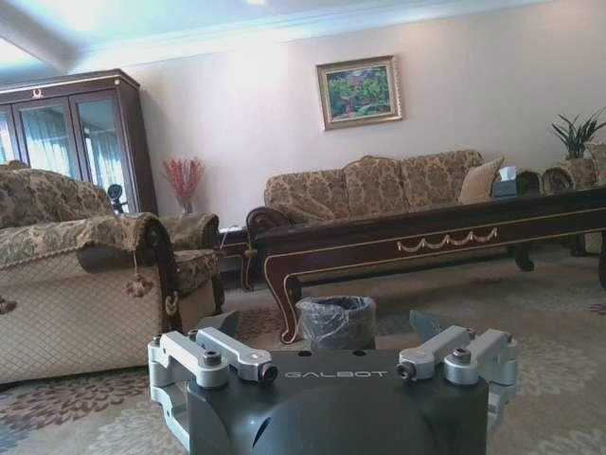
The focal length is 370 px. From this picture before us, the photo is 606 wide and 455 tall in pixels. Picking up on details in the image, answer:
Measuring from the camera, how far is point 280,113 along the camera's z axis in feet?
12.039

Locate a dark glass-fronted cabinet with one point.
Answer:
[74,137]

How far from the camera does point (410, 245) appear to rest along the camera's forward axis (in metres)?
1.635

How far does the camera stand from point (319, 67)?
11.910ft

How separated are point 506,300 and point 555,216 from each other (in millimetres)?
462

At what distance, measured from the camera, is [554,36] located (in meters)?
3.608

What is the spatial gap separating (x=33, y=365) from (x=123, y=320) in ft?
1.313

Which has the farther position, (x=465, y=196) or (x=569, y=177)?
(x=465, y=196)

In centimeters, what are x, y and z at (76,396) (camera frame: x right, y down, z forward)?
(-86.0, 61.5, 139.2)

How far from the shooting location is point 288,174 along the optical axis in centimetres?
344.9

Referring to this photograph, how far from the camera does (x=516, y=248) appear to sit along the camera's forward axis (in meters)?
2.323

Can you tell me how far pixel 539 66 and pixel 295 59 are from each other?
2.391m

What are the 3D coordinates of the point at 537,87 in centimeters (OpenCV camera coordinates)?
(229.3, -143.5, 363.2)

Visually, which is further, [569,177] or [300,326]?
[569,177]

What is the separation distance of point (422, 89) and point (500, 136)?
89.7 centimetres

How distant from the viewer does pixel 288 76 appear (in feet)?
11.978

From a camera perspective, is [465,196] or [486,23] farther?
[486,23]

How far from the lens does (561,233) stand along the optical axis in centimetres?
162.6
